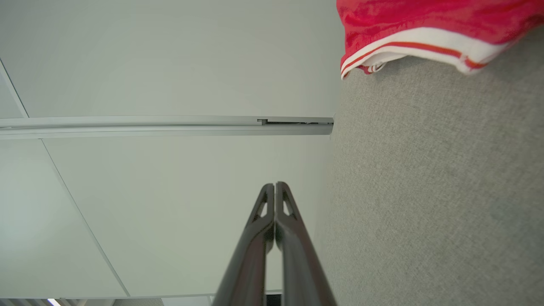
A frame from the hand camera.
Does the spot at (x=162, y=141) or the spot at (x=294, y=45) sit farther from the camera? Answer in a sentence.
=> The spot at (x=162, y=141) sits farther back.
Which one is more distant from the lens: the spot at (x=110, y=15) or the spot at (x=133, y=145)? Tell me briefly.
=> Farther: the spot at (x=133, y=145)
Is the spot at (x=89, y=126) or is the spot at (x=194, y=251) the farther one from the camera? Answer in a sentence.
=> The spot at (x=194, y=251) lies farther out.
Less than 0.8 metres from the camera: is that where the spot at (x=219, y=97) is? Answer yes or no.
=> Yes
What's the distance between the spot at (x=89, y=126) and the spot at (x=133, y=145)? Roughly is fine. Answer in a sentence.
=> I'd say 0.12 metres.
